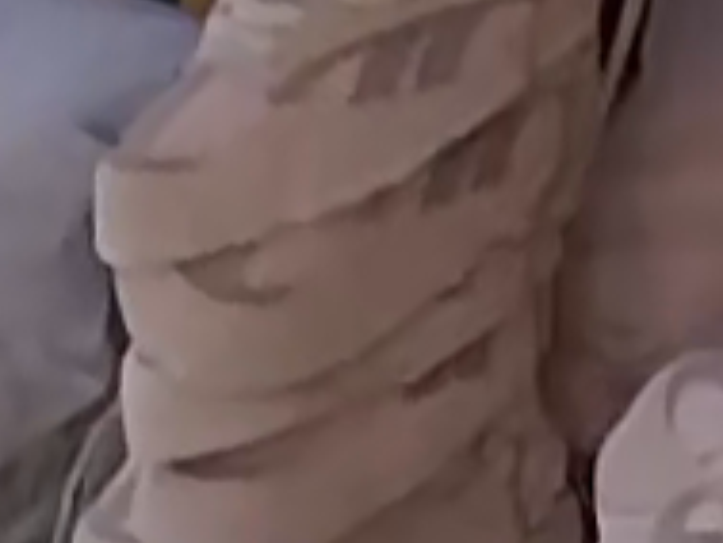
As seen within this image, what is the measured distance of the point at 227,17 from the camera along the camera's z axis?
851 millimetres

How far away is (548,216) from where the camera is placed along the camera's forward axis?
943mm

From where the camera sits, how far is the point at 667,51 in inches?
38.46

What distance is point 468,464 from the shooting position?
91.9cm

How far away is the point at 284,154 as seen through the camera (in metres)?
0.84

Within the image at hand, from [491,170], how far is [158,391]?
6.31 inches

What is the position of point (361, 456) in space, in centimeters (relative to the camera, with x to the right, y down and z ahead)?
(0.0, 7.0, 86.5)

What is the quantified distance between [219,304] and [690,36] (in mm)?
273

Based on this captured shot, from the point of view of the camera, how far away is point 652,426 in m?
0.70

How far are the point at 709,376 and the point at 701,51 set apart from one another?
31.7cm

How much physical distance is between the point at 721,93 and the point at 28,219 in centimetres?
33.7

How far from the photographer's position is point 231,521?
836mm

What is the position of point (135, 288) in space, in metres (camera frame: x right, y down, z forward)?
(-0.084, 0.006, 0.846)

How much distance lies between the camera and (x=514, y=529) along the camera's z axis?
3.089ft

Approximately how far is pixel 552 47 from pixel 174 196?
0.17m

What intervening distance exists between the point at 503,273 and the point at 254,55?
140 millimetres

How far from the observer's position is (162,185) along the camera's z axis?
2.671 feet

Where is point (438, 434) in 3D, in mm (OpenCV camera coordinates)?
(30, 64, 896)
